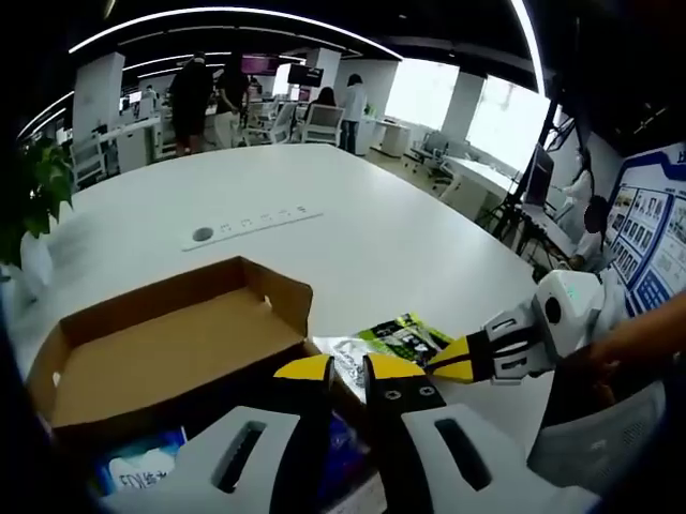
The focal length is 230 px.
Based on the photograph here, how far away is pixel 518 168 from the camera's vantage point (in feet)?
10.812

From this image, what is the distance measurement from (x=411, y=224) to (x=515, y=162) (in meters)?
4.489

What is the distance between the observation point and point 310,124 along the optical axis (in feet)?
8.144

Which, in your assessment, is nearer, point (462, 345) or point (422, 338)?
point (462, 345)

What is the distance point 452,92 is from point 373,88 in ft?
7.200

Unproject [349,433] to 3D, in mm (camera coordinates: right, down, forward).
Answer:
(-1, 133, 131)

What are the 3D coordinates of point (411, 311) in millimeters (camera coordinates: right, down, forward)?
(87, 81, 315)

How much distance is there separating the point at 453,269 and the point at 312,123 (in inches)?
108.39

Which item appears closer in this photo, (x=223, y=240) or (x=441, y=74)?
(x=223, y=240)

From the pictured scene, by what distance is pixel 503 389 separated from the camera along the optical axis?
22.5cm

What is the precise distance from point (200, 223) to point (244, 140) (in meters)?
2.426

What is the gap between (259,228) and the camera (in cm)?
39.2

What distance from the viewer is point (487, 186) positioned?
1.709 meters

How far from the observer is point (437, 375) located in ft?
0.627

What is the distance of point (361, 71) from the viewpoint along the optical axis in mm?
4836

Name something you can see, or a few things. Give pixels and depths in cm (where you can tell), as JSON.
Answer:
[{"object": "packet", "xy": [391, 337], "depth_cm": 25.5}, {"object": "flat lid", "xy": [160, 352]}]

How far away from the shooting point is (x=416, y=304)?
328 mm

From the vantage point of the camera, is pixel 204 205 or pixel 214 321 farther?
pixel 204 205
